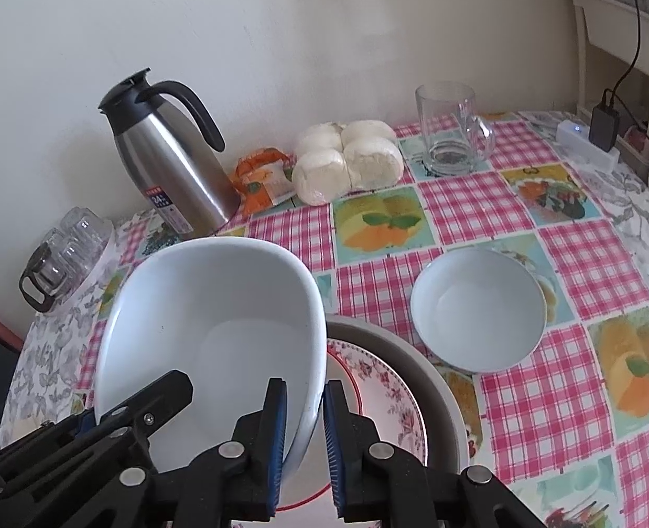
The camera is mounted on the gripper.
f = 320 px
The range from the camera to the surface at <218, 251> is 14.7 cm.
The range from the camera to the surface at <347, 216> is 40.9 cm.
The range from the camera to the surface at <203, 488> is 5.5 cm.
